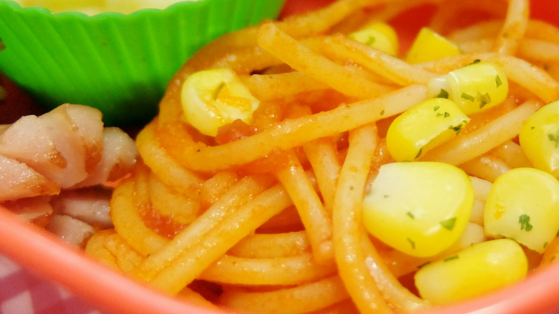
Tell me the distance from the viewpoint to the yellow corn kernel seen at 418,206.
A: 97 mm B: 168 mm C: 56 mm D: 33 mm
A

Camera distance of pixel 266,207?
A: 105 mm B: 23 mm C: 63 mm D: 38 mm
A

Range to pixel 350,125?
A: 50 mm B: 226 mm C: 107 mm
C

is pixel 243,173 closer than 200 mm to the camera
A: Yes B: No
A

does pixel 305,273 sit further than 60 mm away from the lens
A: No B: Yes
B

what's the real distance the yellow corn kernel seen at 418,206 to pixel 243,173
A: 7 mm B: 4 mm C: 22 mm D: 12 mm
C

